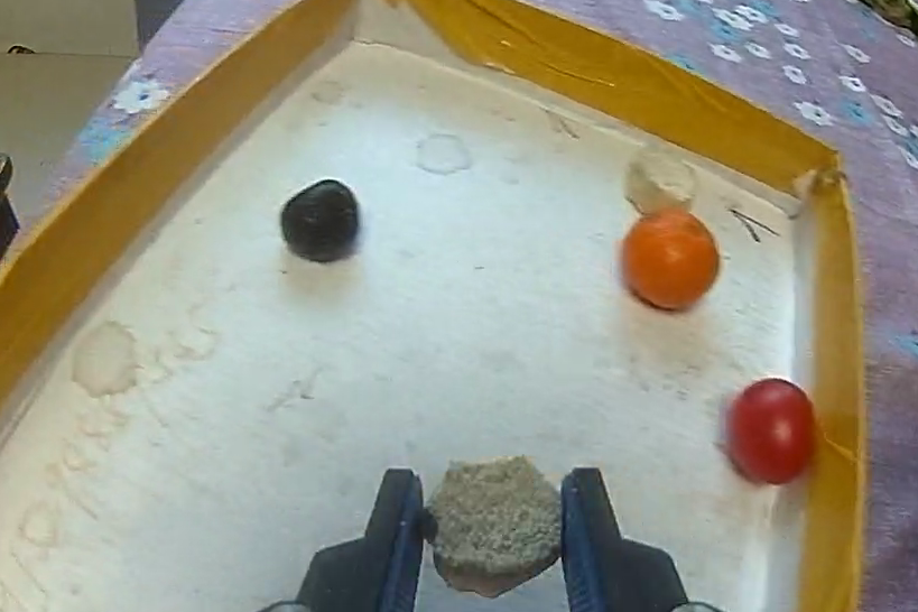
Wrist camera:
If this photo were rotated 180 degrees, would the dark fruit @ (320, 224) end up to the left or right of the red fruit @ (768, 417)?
right
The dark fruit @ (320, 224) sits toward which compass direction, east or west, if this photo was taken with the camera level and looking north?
west
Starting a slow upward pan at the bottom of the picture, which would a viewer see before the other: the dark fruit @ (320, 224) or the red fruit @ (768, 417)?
the red fruit
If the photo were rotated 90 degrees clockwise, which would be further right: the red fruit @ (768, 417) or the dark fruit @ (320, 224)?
the dark fruit
